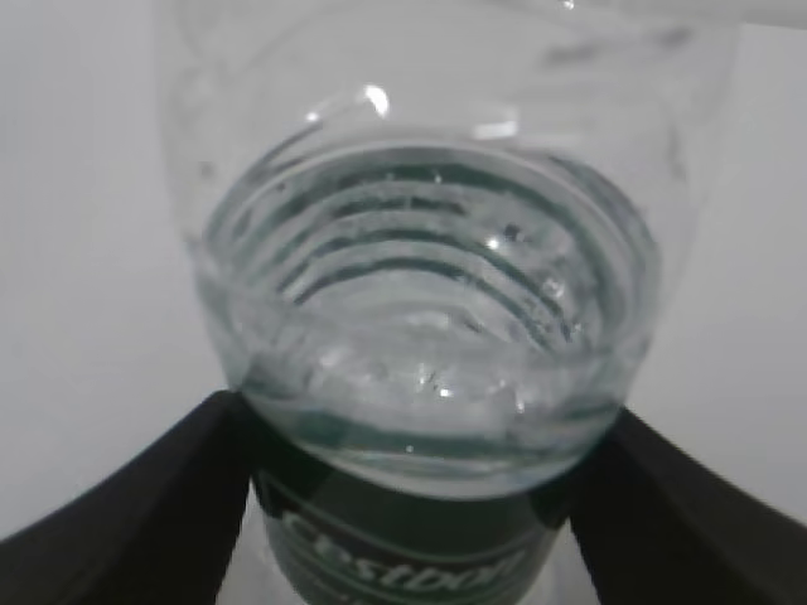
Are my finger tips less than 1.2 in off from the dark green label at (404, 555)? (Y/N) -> N
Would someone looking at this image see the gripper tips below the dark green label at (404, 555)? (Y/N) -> N
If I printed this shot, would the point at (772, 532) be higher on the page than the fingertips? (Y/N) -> N
